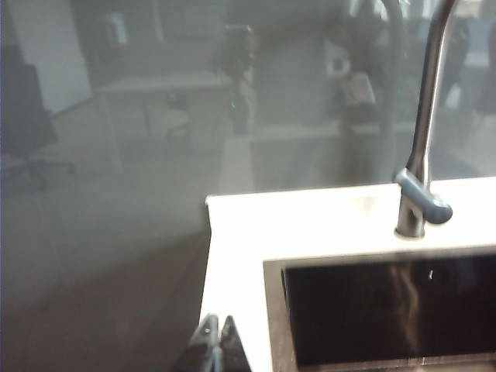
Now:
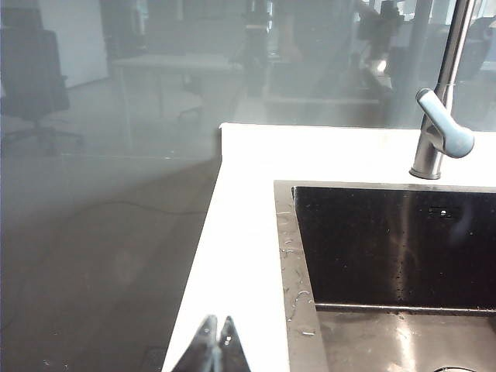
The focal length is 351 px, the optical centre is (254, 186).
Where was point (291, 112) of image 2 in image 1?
[274, 180]
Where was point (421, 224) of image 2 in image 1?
[410, 290]
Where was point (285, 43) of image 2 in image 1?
[261, 118]
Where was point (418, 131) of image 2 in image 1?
[398, 189]
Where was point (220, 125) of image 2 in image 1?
[206, 200]
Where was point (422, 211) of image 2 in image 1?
[410, 278]
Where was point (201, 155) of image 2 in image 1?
[190, 227]
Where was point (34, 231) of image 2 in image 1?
[34, 312]
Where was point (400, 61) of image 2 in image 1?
[375, 124]
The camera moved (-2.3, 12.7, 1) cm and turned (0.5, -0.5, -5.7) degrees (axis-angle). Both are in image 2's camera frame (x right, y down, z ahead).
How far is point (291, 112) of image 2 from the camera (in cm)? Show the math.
In image 1: (274, 180)
Lens distortion: small
With the camera's turn undone = (274, 180) rotated by (-0.5, 0.5, 5.7) degrees = (277, 185)
Parallax in y = 185 − 112 = 73 px
Pixels from centre = 185 − 186 = -1 px
Depth = (focal length × move down − pixels from centre × move ahead) / parallax = (351 × 12.7 − (-1) × 1) / 73 = (4457.7 − (-1)) / 73 = 4458.7 / 73 = 61.1 cm
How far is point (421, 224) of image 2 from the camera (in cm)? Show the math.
In image 1: (410, 290)
Lens distortion: small
With the camera's turn undone = (410, 290) rotated by (-0.5, 0.5, 5.7) degrees = (403, 309)
Parallax in y = 309 − 224 = 85 px
Pixels from centre = 309 − 186 = 123 px
Depth = (focal length × move down − pixels from centre × move ahead) / parallax = (351 × 12.7 − 123 × 1) / 85 = (4457.7 − 123) / 85 = 4334.7 / 85 = 51.0 cm
